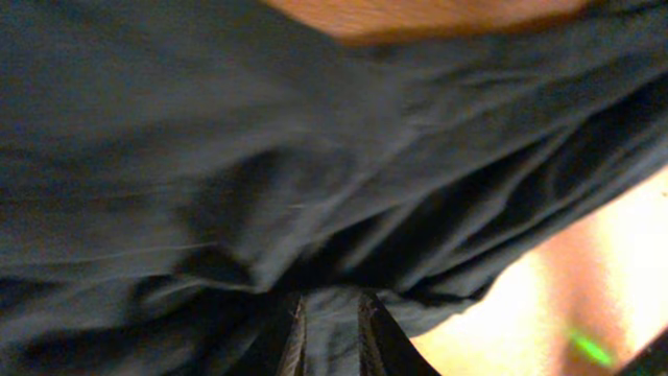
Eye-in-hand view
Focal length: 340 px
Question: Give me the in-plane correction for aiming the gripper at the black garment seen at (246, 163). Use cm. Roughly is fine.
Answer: That's 3 cm left and 2 cm up.

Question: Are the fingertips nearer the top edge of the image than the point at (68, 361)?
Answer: Yes.

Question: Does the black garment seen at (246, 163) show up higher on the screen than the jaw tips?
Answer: Yes.

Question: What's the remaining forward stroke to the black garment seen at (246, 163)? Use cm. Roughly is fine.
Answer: I'd say 5 cm.

